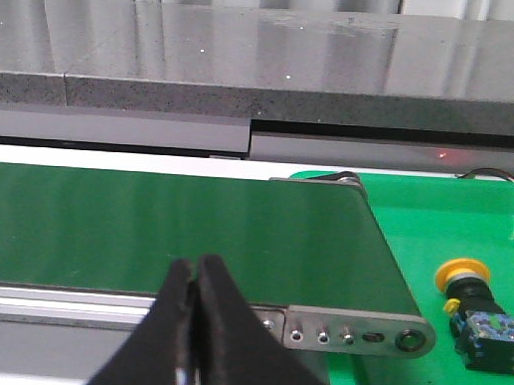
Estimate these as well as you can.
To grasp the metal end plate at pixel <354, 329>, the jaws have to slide right.
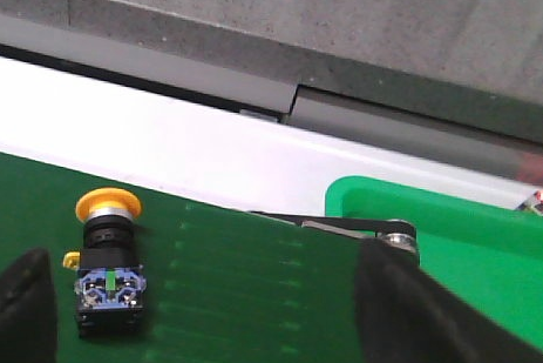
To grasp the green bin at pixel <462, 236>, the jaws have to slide right.
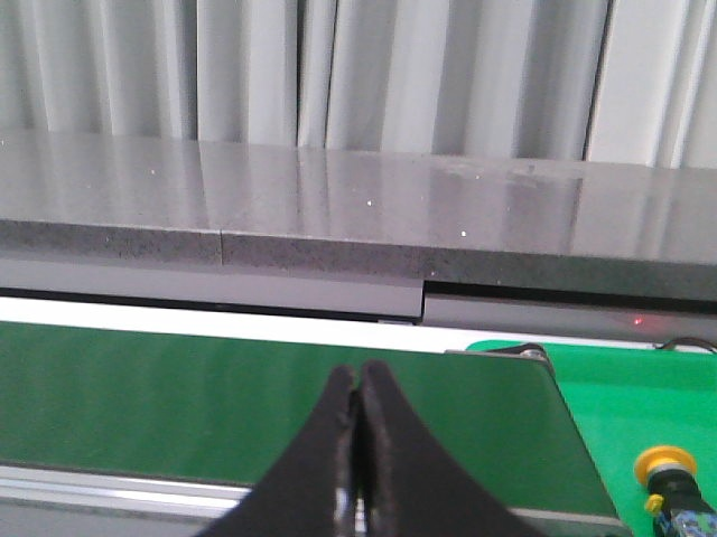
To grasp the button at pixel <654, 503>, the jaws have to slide right.
